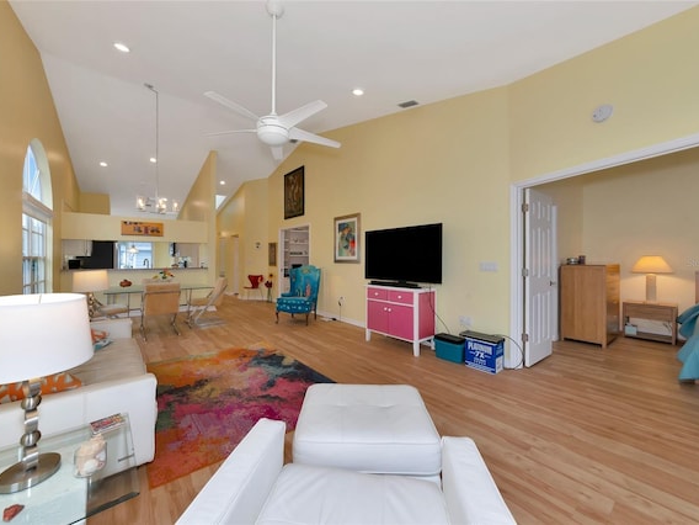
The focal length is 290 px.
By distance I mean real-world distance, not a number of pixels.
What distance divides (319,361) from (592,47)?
161 inches

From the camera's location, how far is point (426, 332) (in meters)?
3.89

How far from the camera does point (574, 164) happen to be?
2901mm

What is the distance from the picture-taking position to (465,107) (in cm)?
370

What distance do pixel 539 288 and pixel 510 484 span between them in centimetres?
267

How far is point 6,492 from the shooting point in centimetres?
101

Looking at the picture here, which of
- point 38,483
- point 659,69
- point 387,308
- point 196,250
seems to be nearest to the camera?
point 38,483

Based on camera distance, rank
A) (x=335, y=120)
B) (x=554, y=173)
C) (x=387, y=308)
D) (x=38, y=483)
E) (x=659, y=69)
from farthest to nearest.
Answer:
1. (x=335, y=120)
2. (x=387, y=308)
3. (x=554, y=173)
4. (x=659, y=69)
5. (x=38, y=483)

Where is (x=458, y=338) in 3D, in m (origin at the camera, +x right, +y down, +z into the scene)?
(1.29, 0.91, 3.58)

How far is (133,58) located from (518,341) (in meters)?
5.48

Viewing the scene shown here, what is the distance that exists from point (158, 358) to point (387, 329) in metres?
2.91

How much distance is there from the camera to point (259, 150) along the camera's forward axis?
263 inches

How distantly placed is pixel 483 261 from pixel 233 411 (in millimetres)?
3085

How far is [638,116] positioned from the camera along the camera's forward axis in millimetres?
2527

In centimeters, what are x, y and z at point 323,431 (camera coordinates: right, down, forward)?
(-14, 84, 145)

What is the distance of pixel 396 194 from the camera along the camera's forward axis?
451 cm

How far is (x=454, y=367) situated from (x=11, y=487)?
3387 mm

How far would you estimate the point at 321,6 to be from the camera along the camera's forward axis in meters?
2.41

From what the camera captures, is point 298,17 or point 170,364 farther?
point 170,364

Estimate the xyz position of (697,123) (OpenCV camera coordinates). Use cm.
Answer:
(252, -101, 226)

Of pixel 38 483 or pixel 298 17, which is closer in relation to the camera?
pixel 38 483

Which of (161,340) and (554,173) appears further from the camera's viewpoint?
(161,340)

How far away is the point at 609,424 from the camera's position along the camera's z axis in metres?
2.28
